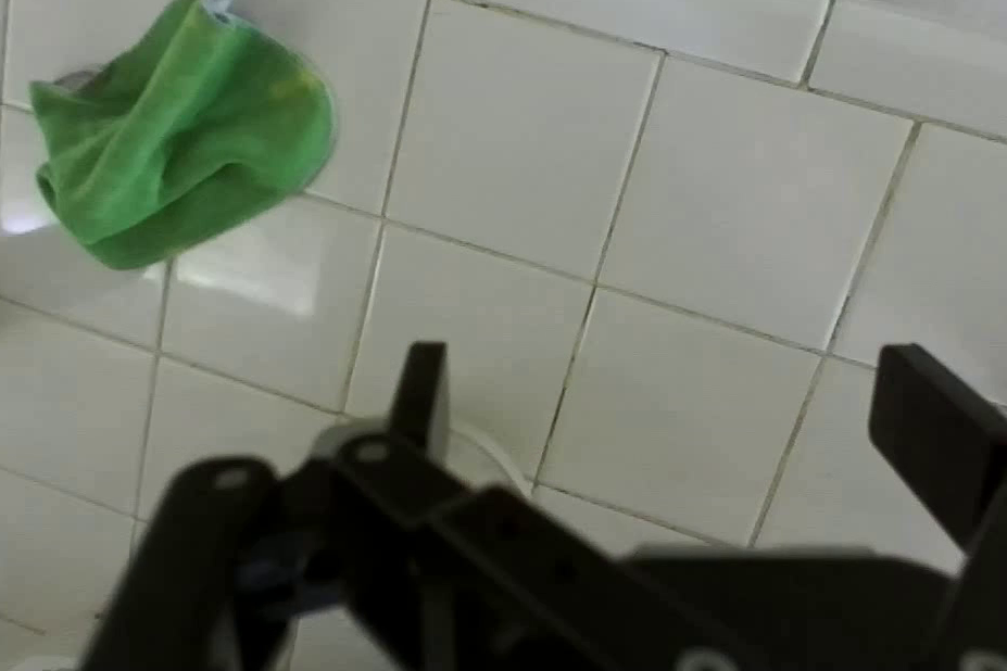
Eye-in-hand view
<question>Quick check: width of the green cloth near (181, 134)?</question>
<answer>4 inches</answer>
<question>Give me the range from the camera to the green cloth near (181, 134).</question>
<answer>16 inches</answer>
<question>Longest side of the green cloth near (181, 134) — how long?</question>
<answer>6 inches</answer>
